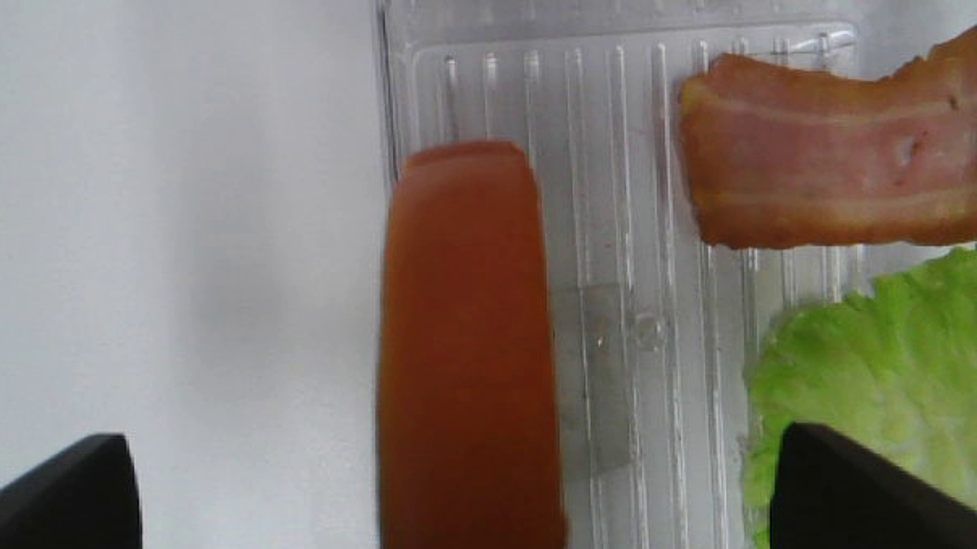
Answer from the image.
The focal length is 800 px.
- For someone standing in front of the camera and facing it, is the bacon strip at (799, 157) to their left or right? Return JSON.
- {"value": "left"}
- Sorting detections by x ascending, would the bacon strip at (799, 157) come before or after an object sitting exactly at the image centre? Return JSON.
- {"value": "after"}
